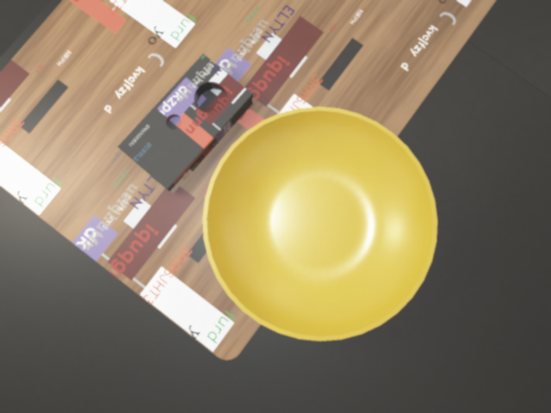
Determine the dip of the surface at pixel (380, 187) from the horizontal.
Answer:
roughly 32 deg
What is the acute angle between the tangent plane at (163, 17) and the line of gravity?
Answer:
roughly 90 deg
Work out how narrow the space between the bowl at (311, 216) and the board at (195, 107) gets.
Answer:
roughly 3 centimetres
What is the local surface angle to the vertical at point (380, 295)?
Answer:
roughly 43 deg
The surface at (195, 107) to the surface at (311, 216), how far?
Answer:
roughly 13 centimetres
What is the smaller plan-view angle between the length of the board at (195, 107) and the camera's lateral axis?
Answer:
roughly 50 deg
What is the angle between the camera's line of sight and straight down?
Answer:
roughly 6 deg
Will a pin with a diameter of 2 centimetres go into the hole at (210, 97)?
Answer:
yes
